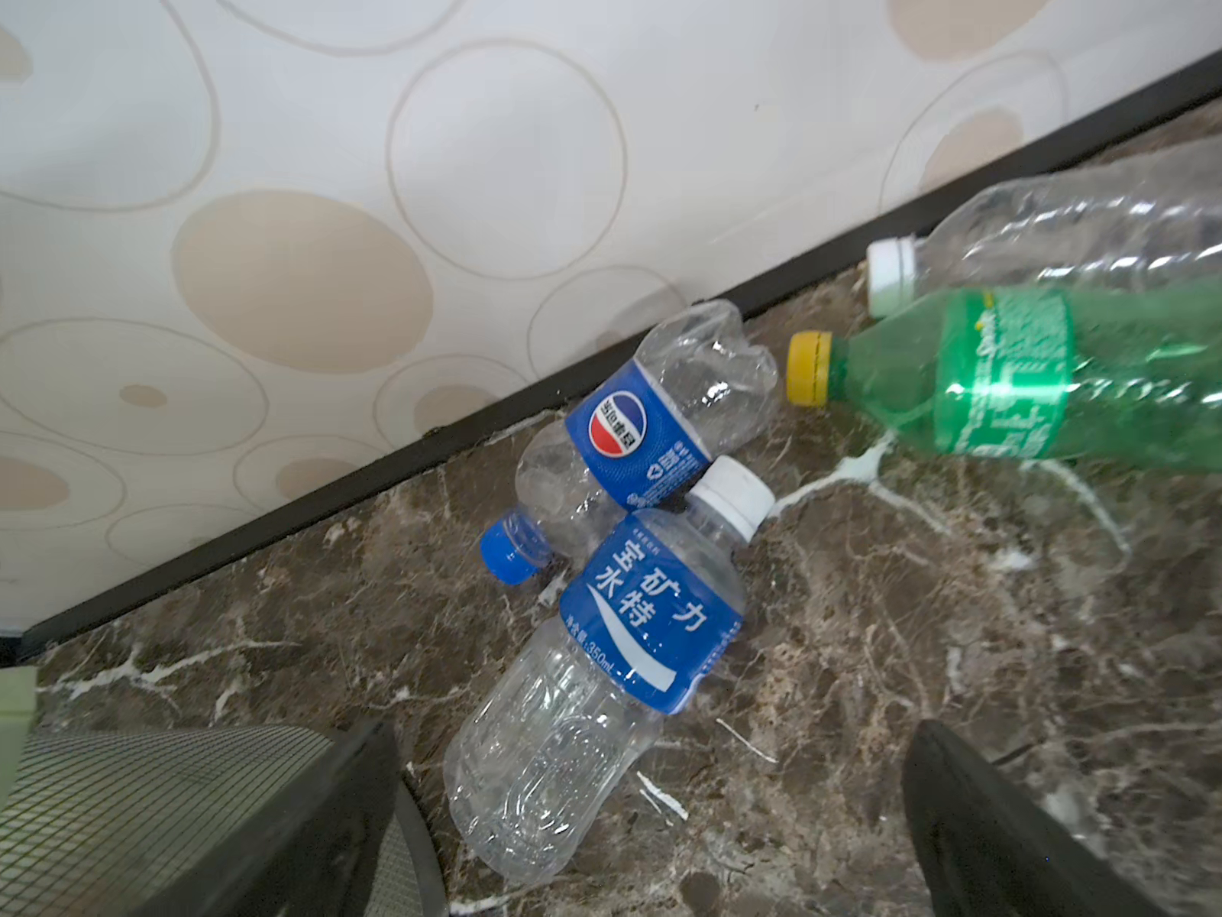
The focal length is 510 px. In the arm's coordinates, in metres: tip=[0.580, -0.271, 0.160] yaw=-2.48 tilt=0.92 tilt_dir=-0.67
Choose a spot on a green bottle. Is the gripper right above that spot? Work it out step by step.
Green bottle: pixel (1073, 373)
Spot straight below the gripper: (747, 725)
Offset right in the picture ≈ 0.124 m
Offset up in the picture ≈ 0.099 m
Picture right, in the arm's axes = (cos(yaw), sin(yaw)) = (cos(-2.48), sin(-2.48)) = (-0.789, -0.614)
Picture up, in the arm's axes = (-sin(yaw), cos(yaw)) = (0.614, -0.789)
Move = offset right × picture right + offset up × picture up = 0.124 × (-0.789, -0.614) + 0.099 × (0.614, -0.789) = (-0.037, -0.154) m
Goal = tip + move = (0.580, -0.271) + (-0.037, -0.154) = (0.543, -0.425) m
Distance to move = √((-0.037)² + (-0.154)²) = 0.158 m
Lined up (within 0.02 m)? 0.158 ≥ 0.02, so no
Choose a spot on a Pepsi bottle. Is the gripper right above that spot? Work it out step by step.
Pepsi bottle: pixel (653, 429)
Spot straight below the gripper: (747, 725)
Offset right in the picture ≈ -0.022 m
Offset up in the picture ≈ 0.106 m
Picture right, in the arm's axes = (cos(yaw), sin(yaw)) = (cos(-2.48), sin(-2.48)) = (-0.789, -0.614)
Picture up, in the arm's axes = (-sin(yaw), cos(yaw)) = (0.614, -0.789)
Move = offset right × picture right + offset up × picture up = -0.022 × (-0.789, -0.614) + 0.106 × (0.614, -0.789) = (0.082, -0.070) m
Goal = tip + move = (0.580, -0.271) + (0.082, -0.070) = (0.662, -0.341) m
Distance to move = √(0.082² + (-0.070)²) = 0.108 m
Lined up (within 0.02 m)? 0.108 ≥ 0.02, so no
